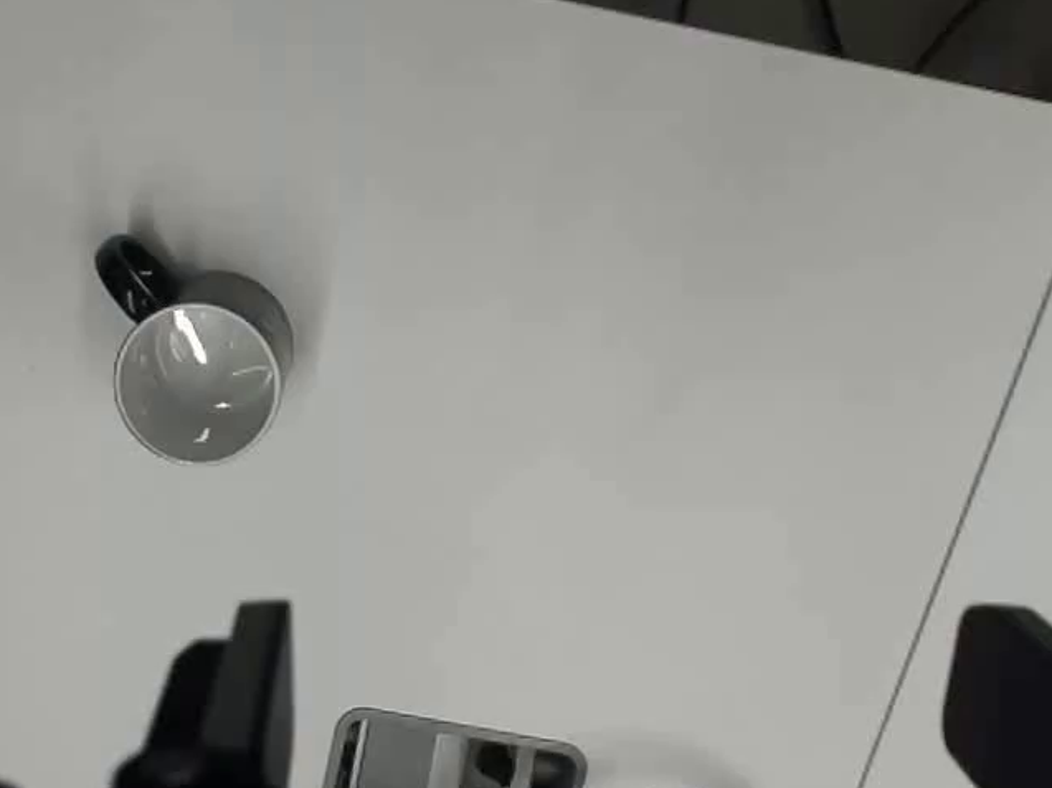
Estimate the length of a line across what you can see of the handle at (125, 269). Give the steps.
True size ≈ 4.3 cm
Edges: (101, 245), (164, 308)
Apparent size = √((164 − 101)² + (308 − 245)²) = 89 px
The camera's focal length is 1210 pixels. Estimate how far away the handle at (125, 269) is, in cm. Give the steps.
Distance = focal length × true size / apparent size = 1210 × 4.3 / 89 = 58.5 cm
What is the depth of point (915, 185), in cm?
65.3
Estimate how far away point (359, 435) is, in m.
0.699
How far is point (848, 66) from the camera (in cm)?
63.0
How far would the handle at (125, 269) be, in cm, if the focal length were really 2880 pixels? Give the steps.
Distance = focal length × true size / apparent size = 2880 × 4.3 / 89 = 139.1 cm
